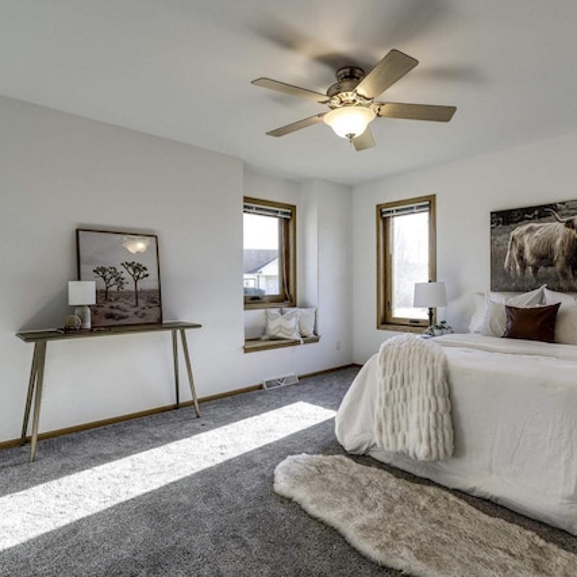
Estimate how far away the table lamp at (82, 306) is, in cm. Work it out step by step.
Edge pixels: (82, 280), (82, 329)
True size ≈ 35.0 cm
Apparent size = 329 - 280 = 49 px
Focal length ≈ 400 px
Distance from the camera = focal length * true size / apparent size = 400 * 35.0 / 49 = 285.7 cm
